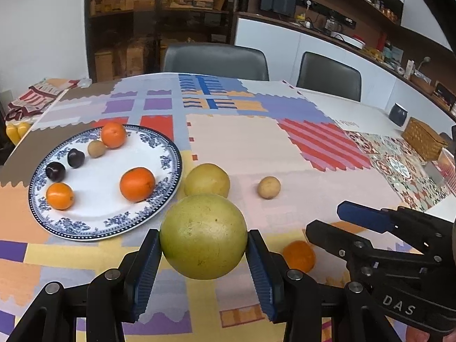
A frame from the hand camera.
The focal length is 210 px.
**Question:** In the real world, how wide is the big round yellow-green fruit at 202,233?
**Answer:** 0.044m, roughly.

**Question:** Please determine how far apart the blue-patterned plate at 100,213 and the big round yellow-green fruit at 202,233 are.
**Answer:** About 0.171m, straight-line.

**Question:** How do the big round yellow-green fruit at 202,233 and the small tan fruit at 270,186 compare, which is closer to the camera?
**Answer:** Closer: the big round yellow-green fruit

